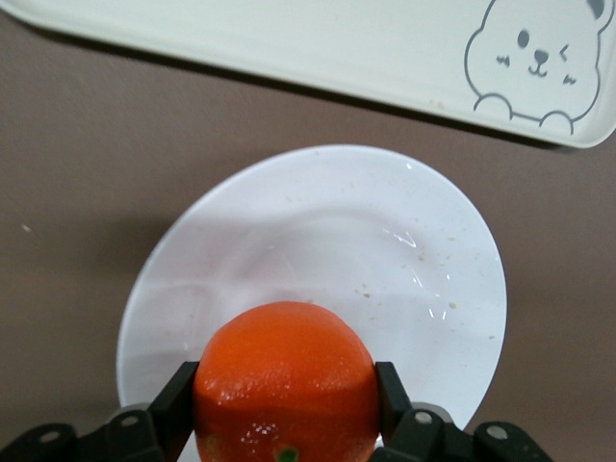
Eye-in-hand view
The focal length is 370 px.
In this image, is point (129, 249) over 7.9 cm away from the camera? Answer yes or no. yes
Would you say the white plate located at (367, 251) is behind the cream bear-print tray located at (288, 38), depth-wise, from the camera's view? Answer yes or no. yes
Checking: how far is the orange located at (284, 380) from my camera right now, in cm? 12.5 cm
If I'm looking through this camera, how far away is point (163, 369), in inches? 7.6 in
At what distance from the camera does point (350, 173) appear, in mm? 191 mm
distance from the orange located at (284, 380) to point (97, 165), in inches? 5.5 in
